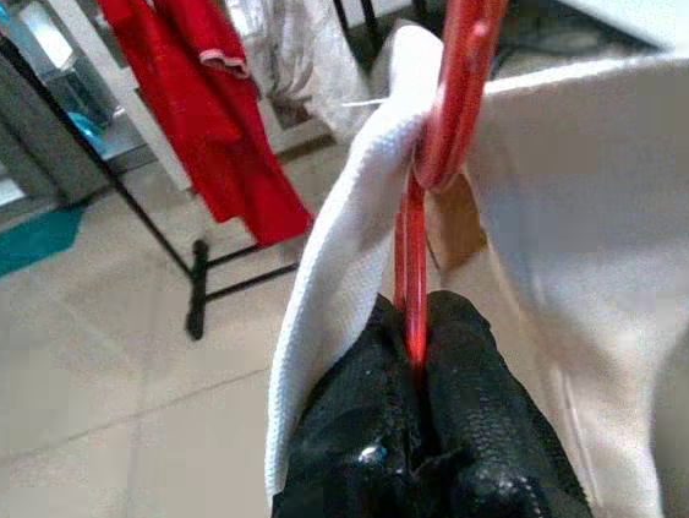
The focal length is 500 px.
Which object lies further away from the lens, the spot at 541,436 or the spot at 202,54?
the spot at 202,54

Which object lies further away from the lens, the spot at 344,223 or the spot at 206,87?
the spot at 206,87

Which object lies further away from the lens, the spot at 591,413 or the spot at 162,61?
the spot at 162,61

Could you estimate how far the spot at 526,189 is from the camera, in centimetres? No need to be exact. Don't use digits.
ten centimetres

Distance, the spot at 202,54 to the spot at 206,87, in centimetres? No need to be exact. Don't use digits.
eight centimetres

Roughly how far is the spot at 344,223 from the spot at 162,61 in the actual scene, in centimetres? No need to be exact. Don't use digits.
ninety-two centimetres

